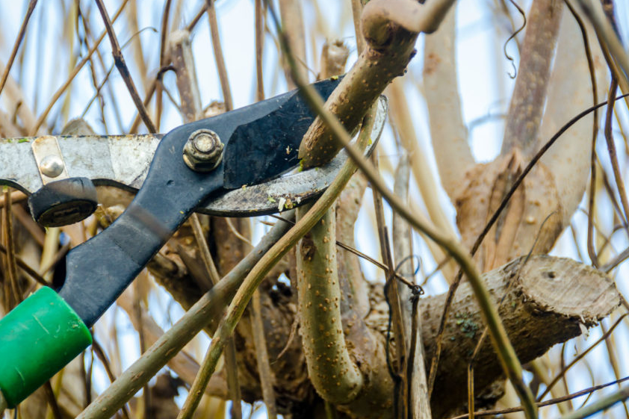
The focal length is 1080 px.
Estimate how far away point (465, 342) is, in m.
0.58
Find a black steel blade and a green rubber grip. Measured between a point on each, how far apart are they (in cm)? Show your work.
Black steel blade: at (182, 194), depth ~ 49.6 cm
Green rubber grip: at (30, 344), depth ~ 43.7 cm
Gap in the image plane ~ 8.5 cm
Depth gap = 49.6 - 43.7 = 5.9 cm
Straight-line distance = sqrt(gap in the image plane**2 + depth gap**2) = sqrt(8.5**2 + 5.9**2) = 10.3 cm
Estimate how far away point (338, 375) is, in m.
0.55
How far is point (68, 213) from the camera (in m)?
0.49
